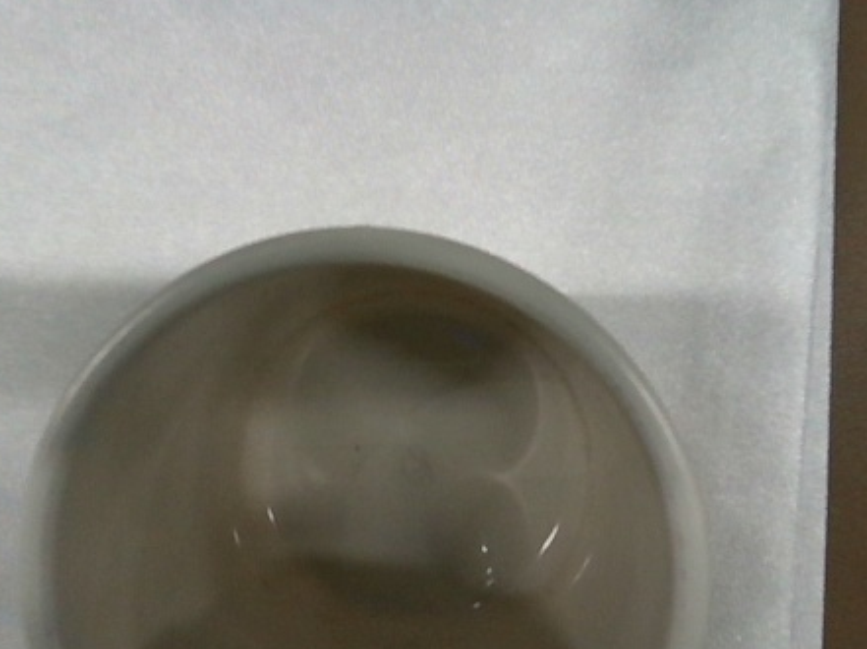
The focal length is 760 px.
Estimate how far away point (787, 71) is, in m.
0.172
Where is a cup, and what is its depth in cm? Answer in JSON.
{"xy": [366, 565], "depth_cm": 17.3}
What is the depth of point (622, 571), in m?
0.153
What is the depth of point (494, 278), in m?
0.165
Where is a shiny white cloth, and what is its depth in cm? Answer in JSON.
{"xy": [91, 85], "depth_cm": 18.8}
